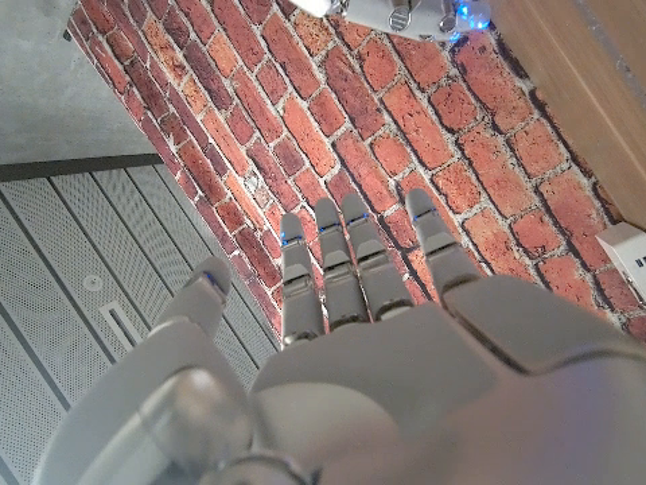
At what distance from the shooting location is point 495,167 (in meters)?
0.62

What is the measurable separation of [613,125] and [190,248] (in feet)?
5.75

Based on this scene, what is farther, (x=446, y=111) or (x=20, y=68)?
(x=20, y=68)

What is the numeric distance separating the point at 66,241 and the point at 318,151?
48.44 inches

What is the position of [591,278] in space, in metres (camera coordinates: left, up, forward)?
(-0.510, -0.064, 0.617)

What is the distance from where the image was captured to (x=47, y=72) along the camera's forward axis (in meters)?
1.00

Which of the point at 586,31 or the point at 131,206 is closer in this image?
the point at 586,31

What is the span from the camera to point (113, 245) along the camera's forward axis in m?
1.37

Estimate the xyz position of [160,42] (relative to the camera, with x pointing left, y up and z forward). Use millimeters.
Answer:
(448, 504, 799)

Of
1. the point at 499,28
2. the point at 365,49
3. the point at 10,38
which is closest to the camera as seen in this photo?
the point at 499,28

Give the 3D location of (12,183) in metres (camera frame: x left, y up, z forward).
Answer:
(1.303, 0.226, 1.158)

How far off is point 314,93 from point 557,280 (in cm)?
62.3

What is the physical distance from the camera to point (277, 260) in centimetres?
88.1

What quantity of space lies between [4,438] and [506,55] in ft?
5.20

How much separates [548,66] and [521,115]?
12.5 centimetres

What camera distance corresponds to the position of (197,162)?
2.868 feet

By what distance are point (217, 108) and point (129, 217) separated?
104.7cm

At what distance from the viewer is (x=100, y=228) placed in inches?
53.56

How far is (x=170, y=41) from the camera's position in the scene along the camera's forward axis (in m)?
0.79

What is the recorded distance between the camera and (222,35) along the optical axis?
73.1cm

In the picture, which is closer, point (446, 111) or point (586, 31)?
point (586, 31)

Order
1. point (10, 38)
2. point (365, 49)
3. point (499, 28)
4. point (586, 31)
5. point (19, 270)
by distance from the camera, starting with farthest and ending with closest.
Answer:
point (19, 270) → point (10, 38) → point (365, 49) → point (499, 28) → point (586, 31)

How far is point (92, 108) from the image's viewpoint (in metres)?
1.26
